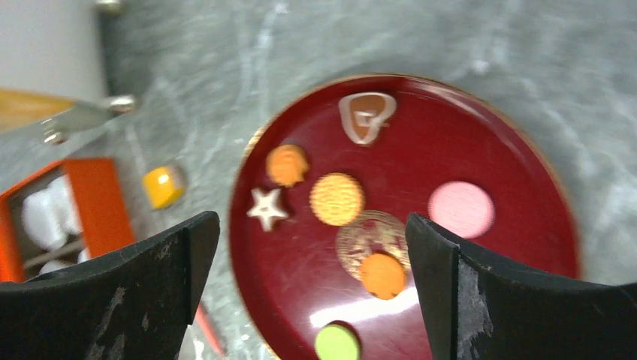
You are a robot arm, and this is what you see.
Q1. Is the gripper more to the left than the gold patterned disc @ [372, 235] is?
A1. Yes.

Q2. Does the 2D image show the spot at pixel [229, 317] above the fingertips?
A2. No.

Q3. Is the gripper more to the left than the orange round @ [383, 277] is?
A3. Yes.

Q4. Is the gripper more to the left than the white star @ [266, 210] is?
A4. No.

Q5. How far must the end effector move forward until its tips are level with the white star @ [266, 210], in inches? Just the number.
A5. 4.2

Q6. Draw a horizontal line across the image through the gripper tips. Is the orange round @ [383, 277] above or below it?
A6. Below.

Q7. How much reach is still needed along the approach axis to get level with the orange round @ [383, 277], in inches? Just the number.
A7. 1.5

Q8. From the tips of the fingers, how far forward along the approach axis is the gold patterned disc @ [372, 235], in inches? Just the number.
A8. 2.7

